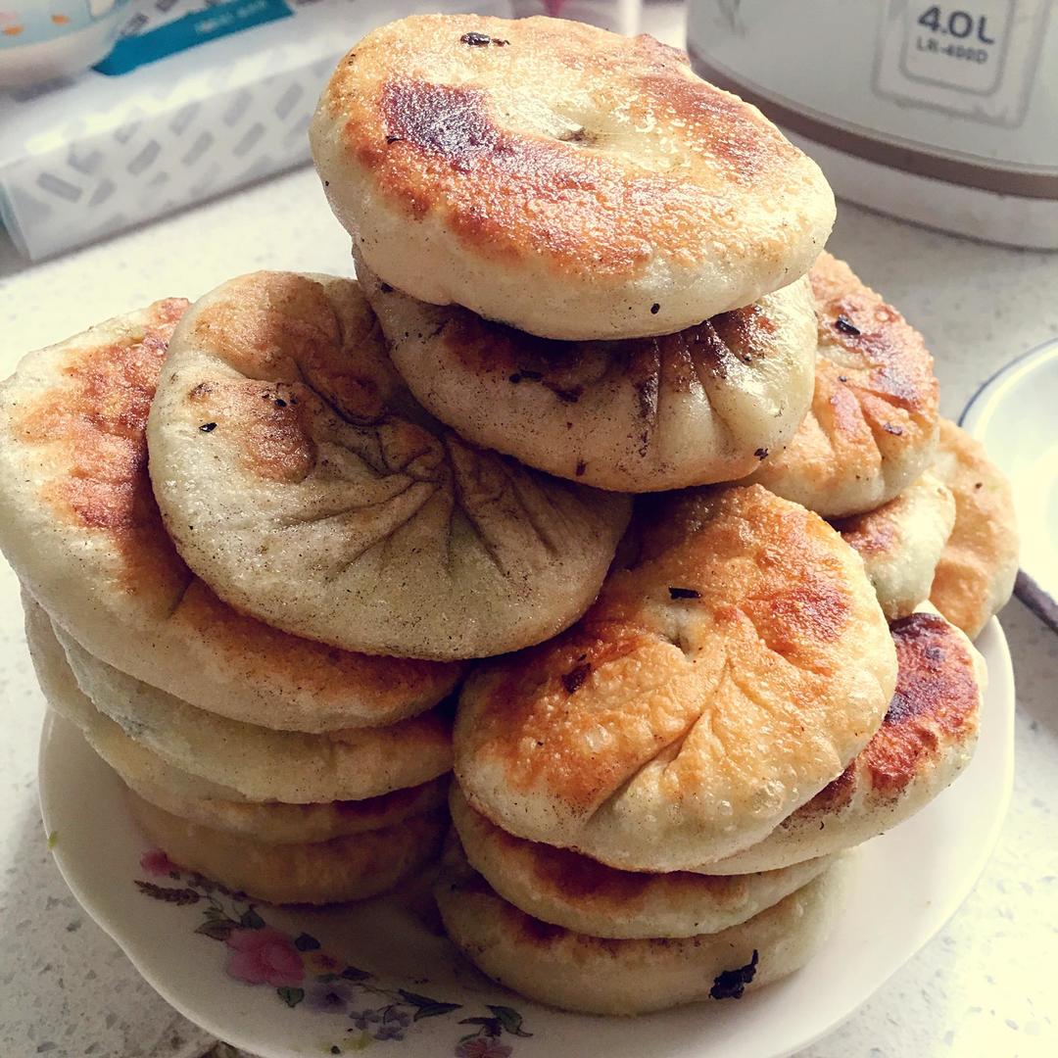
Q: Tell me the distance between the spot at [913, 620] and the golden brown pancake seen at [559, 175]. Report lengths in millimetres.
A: roughly 132 millimetres
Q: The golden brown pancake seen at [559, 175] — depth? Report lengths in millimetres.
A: roughly 330 millimetres
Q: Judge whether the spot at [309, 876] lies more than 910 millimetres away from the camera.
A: no
